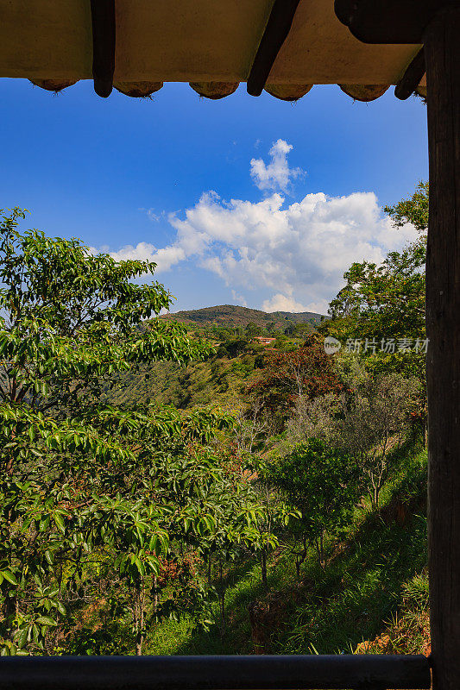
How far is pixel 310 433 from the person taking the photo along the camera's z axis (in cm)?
1205

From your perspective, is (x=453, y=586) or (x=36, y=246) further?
(x=36, y=246)

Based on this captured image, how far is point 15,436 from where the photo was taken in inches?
120

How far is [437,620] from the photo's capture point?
2.52 ft

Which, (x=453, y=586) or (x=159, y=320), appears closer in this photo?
(x=453, y=586)

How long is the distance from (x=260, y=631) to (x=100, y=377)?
658 cm

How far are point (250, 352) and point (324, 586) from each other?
3004 centimetres

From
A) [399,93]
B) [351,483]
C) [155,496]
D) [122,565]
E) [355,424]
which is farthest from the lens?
[355,424]

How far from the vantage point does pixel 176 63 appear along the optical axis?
1.16 m

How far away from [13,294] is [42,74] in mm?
3037

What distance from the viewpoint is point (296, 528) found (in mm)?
7500

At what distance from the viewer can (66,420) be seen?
122 inches

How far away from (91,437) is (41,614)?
146 centimetres

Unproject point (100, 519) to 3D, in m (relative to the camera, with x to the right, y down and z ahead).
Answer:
(-0.95, 1.29, 2.71)

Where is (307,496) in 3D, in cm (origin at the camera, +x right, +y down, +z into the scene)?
(157, 307, 747)

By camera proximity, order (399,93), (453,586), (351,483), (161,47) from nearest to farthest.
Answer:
(453,586) → (161,47) → (399,93) → (351,483)

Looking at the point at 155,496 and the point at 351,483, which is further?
the point at 351,483

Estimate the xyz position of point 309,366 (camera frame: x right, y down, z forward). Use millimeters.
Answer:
(3823, 1018, 17750)

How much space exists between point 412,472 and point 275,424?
8151mm

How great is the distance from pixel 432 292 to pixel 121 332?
3.41m

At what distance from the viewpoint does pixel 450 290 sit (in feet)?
2.56

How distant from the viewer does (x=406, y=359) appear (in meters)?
8.85

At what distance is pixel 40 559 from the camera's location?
2.84 meters
